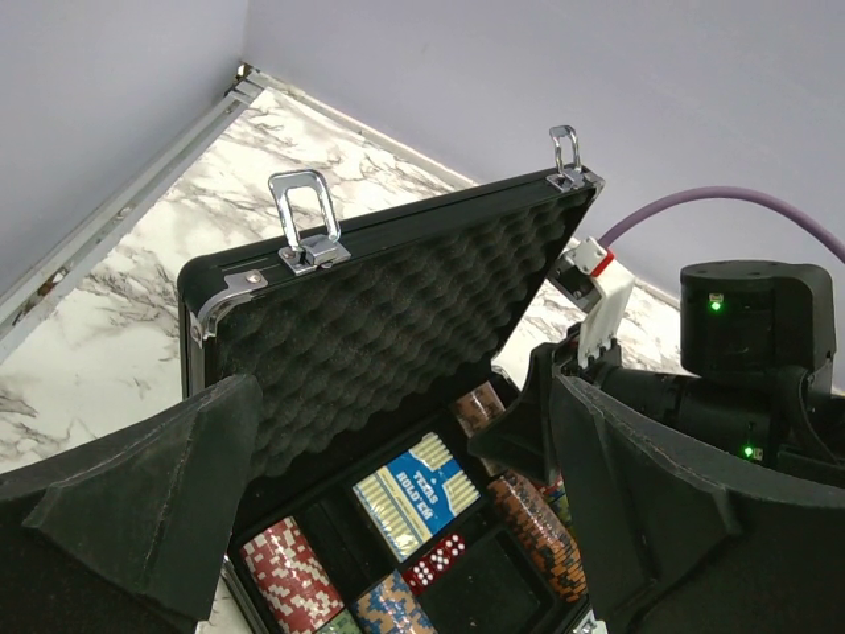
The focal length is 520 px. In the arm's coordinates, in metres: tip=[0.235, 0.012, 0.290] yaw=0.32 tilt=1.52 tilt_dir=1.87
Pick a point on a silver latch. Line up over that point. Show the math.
Silver latch: pixel (318, 251)
Where the gripper would land: (258, 562)
Offset right in the image ≈ -0.025 m (as if seen from straight overhead; perspective puts the point's pixel right of the landing spot)
Offset up in the image ≈ 0.074 m
Image right, in the arm's axes = (cos(yaw), sin(yaw)) = (cos(0.32), sin(0.32)) = (0.949, 0.315)
Image up, in the arm's axes = (-sin(yaw), cos(yaw)) = (-0.315, 0.949)
Move = offset right × image right + offset up × image up = -0.025 × (0.949, 0.315) + 0.074 × (-0.315, 0.949) = (-0.047, 0.062) m
New position = tip + move = (0.235, 0.012) + (-0.047, 0.062) = (0.188, 0.074) m
Distance to move = √((-0.047)² + 0.062²) = 0.078 m
Lined up before the move (within 0.02 m)? 0.078 ≥ 0.02, so no
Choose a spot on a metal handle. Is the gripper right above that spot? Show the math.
Metal handle: pixel (285, 181)
Where the gripper would land: (258, 562)
Offset right in the image ≈ -0.045 m (as if seen from straight overhead; perspective puts the point's pixel right of the landing spot)
Offset up in the image ≈ 0.093 m
Image right, in the arm's axes = (cos(yaw), sin(yaw)) = (cos(0.32), sin(0.32)) = (0.949, 0.315)
Image up, in the arm's axes = (-sin(yaw), cos(yaw)) = (-0.315, 0.949)
Move = offset right × image right + offset up × image up = -0.045 × (0.949, 0.315) + 0.093 × (-0.315, 0.949) = (-0.072, 0.074) m
New position = tip + move = (0.235, 0.012) + (-0.072, 0.074) = (0.163, 0.086) m
Distance to move = √((-0.072)² + 0.074²) = 0.103 m
Lined up (within 0.02 m)? 0.103 ≥ 0.02, so no
